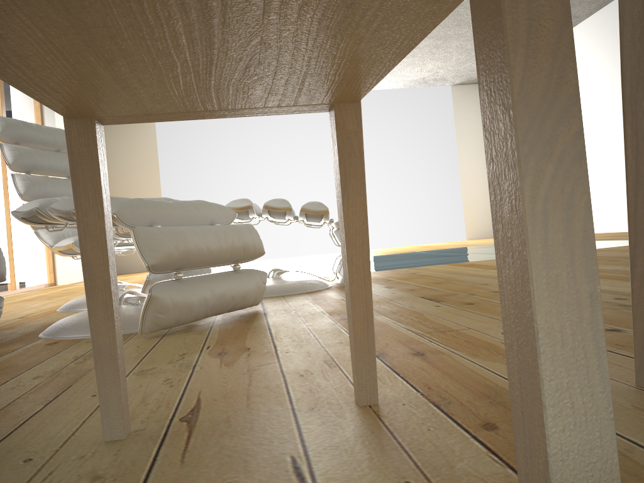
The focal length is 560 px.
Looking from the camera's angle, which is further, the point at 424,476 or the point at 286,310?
the point at 286,310

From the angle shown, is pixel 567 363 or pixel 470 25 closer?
pixel 567 363

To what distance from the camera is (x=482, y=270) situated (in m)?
2.73

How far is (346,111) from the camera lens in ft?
2.28

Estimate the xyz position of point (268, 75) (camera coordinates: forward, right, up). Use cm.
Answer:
(55, -5, 15)

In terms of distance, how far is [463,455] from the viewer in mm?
540

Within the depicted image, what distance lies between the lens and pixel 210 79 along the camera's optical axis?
547 mm

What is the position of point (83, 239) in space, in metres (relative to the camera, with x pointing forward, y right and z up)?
(0.66, -0.28, -0.02)

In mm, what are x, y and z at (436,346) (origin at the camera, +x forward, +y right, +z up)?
(1051, 216, -230)

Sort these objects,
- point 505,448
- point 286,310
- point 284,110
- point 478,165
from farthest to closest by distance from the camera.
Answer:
point 478,165 > point 286,310 > point 284,110 > point 505,448

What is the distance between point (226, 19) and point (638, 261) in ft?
1.87

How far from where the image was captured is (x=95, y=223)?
0.66 m

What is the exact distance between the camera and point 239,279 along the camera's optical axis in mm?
1804

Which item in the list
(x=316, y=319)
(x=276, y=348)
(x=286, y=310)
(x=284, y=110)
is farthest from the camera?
(x=286, y=310)

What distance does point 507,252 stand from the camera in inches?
12.5

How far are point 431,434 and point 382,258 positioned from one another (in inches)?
174

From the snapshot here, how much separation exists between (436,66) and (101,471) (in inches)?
305

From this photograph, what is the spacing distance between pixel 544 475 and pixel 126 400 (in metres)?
0.55

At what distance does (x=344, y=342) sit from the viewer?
3.87 feet

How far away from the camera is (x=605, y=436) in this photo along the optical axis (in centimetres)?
30

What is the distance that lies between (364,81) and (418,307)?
1.10 m

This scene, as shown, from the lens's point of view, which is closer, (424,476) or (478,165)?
(424,476)

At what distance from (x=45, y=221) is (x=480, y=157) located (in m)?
7.88
